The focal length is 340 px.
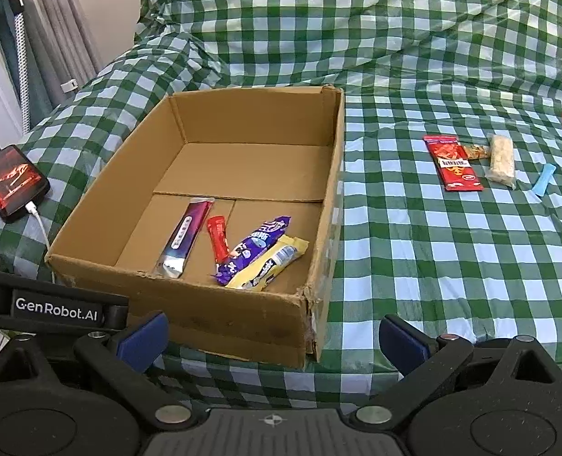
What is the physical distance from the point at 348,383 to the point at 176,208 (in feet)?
1.065

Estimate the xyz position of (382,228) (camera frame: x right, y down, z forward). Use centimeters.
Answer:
(13.3, 0.0, 43.7)

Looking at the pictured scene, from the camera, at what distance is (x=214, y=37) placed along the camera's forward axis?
0.695 meters

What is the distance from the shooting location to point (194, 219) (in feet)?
1.436

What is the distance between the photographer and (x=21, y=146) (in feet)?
1.330

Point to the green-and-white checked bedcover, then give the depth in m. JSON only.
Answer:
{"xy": [437, 258], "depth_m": 0.391}

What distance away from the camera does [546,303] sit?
315 millimetres

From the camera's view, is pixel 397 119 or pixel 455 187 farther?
pixel 397 119

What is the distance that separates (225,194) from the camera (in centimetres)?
47.8

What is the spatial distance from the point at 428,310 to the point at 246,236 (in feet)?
0.770

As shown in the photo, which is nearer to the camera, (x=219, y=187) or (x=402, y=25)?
(x=219, y=187)

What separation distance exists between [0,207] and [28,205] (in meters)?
0.044

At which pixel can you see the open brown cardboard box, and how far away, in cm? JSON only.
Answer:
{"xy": [232, 322], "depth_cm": 28.3}

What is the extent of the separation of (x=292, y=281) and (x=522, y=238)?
12.77 inches

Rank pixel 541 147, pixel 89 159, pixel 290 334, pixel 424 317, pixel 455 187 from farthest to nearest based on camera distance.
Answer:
pixel 541 147
pixel 455 187
pixel 89 159
pixel 424 317
pixel 290 334

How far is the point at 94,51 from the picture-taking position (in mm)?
932

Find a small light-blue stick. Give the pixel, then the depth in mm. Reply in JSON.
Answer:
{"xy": [543, 179], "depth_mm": 453}

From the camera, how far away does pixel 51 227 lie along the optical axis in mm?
344

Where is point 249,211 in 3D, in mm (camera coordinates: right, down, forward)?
(-42, -22, 452)

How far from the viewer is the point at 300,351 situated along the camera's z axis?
0.974ft

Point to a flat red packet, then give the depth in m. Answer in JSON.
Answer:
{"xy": [453, 163], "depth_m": 0.498}
